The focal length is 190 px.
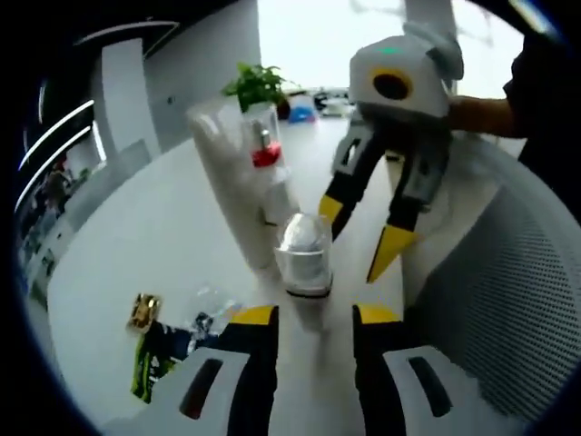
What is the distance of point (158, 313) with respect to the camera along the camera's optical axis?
0.170 m

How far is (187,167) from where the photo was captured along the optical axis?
54.6 cm

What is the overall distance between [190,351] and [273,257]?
0.463ft

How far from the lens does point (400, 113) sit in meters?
0.113

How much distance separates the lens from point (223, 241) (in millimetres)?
265

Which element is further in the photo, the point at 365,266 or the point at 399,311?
the point at 365,266

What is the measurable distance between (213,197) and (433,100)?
395mm

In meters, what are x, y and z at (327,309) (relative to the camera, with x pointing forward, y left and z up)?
(0.181, -0.018, -0.087)

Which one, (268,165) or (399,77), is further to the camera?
(268,165)

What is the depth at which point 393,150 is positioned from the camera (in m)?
0.160

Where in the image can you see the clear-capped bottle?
[304, 257]

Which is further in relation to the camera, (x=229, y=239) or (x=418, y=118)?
(x=229, y=239)

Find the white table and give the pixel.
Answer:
(136,245)

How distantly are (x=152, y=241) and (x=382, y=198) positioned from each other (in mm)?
436

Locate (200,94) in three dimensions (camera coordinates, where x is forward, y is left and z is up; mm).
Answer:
(1852, 1473, 1746)

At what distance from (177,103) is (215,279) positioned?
301.9 centimetres

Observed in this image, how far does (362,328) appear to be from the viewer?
79 mm

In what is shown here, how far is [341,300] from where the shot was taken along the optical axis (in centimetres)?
18.7

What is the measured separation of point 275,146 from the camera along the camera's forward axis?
173mm
